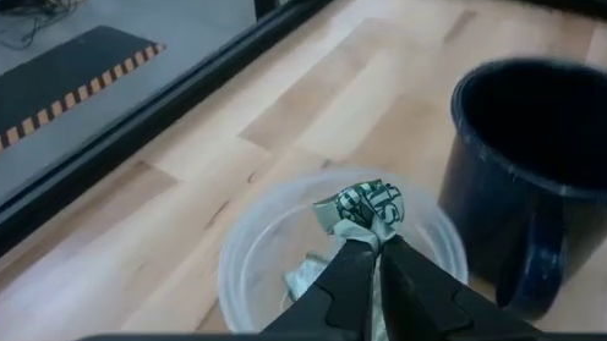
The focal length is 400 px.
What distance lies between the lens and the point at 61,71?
2125 millimetres

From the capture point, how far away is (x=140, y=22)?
8.084ft

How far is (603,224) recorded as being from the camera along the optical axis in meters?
0.159

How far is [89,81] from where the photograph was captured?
80.64 inches

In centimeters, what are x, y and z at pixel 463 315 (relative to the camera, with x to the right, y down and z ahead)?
(2.5, 2.3, 6.0)

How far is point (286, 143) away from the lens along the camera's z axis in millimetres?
312

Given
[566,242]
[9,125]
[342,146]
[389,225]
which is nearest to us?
[389,225]

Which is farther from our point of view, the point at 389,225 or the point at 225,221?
the point at 225,221

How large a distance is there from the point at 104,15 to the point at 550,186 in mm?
2890

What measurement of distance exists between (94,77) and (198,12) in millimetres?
775

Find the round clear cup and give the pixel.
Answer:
[251, 263]

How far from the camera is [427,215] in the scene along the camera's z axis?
0.196 meters

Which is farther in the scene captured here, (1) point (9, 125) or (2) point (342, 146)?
(1) point (9, 125)

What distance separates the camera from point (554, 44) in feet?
1.261

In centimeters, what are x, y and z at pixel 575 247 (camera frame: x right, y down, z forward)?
(12.9, 3.7, 17.5)

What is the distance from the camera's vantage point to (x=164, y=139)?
1.065 ft

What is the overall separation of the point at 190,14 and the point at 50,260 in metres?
2.528

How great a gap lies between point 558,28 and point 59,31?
2.713 metres
